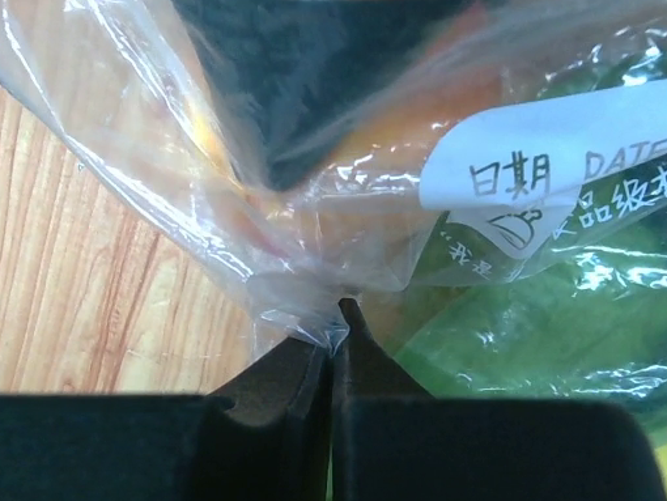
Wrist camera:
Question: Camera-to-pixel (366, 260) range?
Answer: 15.9 cm

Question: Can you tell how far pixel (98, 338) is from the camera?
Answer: 18.0 cm

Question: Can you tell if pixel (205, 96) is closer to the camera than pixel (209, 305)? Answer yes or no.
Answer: yes

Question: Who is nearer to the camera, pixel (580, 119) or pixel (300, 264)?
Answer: pixel (580, 119)

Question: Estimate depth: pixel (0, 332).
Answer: 17.8 cm

